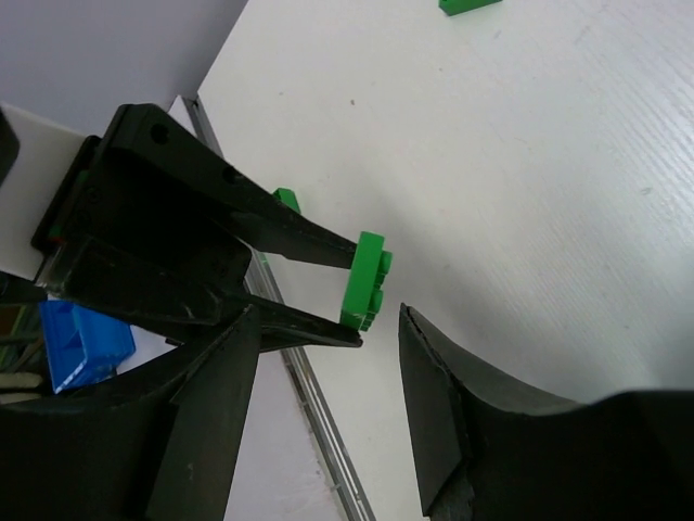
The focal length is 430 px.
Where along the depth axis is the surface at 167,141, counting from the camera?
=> Roughly 6.4 inches.
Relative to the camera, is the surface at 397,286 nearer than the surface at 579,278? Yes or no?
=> no
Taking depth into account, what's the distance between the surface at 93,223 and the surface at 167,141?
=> Straight line: 1.6 inches.
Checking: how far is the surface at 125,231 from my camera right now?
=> 6.6 inches, roughly.
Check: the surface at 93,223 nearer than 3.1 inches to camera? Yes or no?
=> no
